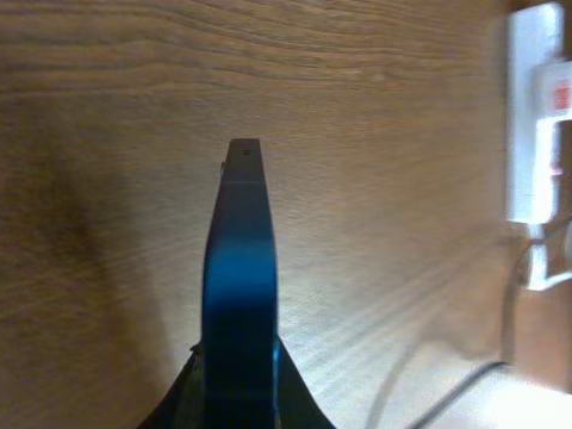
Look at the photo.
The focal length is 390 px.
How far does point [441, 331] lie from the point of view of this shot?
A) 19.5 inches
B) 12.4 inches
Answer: B
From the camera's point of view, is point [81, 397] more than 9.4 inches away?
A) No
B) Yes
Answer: A
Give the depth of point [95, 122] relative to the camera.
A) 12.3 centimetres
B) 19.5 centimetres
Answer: A
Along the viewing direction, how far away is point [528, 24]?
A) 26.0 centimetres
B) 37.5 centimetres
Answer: B
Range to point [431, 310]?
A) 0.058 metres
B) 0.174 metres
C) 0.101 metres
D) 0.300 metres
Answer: D
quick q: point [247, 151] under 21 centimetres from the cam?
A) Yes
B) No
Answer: A
